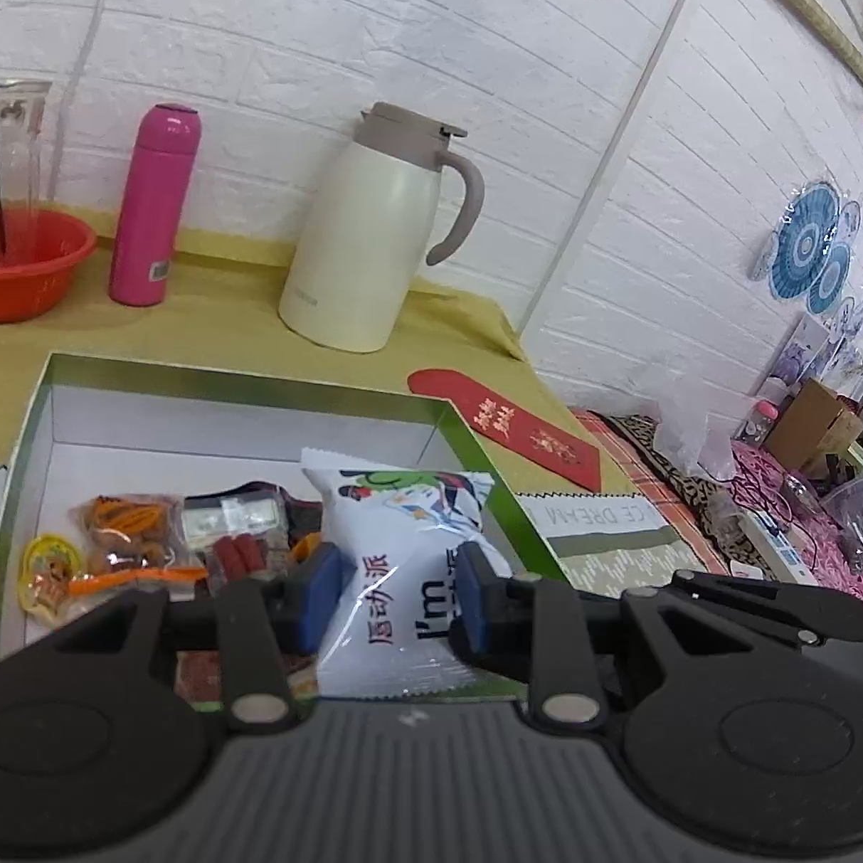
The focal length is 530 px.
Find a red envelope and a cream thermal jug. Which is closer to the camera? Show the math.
Red envelope: pixel (507, 426), depth ≈ 55.0 cm
Cream thermal jug: pixel (373, 229), depth ≈ 49.1 cm
Depths: 49.1 < 55.0
Closer to the camera: cream thermal jug
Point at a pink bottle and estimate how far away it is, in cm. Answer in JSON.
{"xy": [155, 205], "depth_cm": 41.8}
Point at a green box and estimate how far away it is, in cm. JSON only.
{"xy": [251, 383], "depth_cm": 31.7}
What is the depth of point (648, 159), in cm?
67.2
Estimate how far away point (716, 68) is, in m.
0.597
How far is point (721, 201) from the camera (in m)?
0.771
